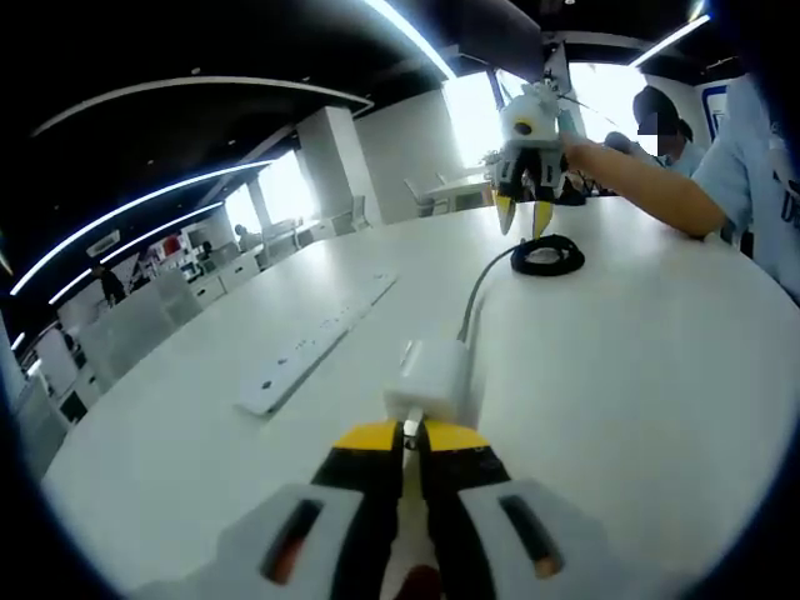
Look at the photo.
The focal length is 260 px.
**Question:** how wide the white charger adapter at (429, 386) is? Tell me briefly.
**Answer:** About 3.6 centimetres.

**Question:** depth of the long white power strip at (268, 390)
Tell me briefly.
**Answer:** Around 19.6 centimetres.

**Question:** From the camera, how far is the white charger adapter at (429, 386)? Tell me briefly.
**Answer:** That's 11.9 centimetres.

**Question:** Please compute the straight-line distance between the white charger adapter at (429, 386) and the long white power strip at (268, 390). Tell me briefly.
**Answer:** About 15.6 centimetres, straight-line.

